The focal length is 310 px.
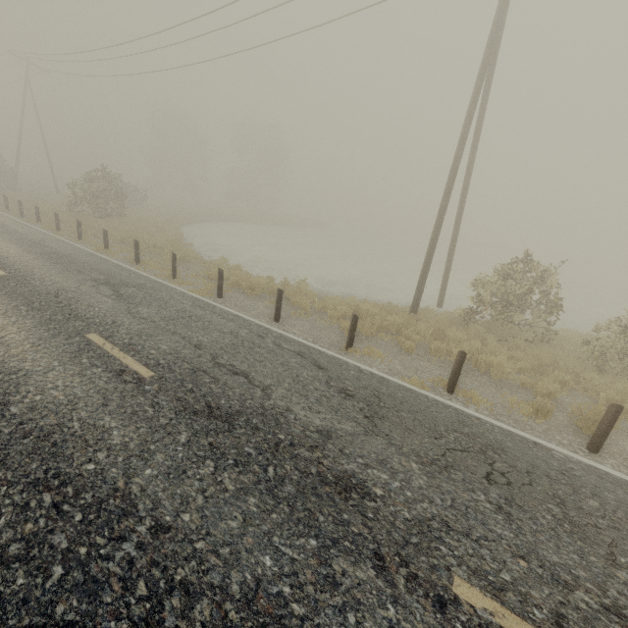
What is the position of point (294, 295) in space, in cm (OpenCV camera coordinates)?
(-73, -69, 1195)

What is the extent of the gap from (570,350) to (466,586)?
1089 cm

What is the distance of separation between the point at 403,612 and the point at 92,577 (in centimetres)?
276

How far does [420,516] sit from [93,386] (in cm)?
517

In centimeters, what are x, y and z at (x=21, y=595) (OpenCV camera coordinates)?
(-241, 231, 258)

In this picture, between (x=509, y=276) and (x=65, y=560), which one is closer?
(x=65, y=560)

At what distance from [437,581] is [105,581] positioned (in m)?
3.06

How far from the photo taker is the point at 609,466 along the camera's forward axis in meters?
5.46

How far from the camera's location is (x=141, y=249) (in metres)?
15.1

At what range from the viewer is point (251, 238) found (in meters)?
28.3

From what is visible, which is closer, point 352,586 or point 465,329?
point 352,586

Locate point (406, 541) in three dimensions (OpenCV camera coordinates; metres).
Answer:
(1.01, 2.47, 3.42)

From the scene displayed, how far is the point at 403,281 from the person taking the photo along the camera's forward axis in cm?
2052

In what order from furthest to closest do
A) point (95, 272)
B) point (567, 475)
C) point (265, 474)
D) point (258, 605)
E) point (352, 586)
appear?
point (95, 272), point (567, 475), point (265, 474), point (352, 586), point (258, 605)

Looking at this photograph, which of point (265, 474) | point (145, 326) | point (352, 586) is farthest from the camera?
point (145, 326)

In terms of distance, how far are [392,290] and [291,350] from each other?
1091cm

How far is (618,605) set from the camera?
3129 mm

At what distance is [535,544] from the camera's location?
143 inches

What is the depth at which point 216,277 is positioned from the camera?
1284 centimetres

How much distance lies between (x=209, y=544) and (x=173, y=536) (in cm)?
37

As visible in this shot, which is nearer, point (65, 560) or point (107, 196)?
point (65, 560)

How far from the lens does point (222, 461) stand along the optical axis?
13.3 ft

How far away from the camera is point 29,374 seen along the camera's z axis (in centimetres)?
514
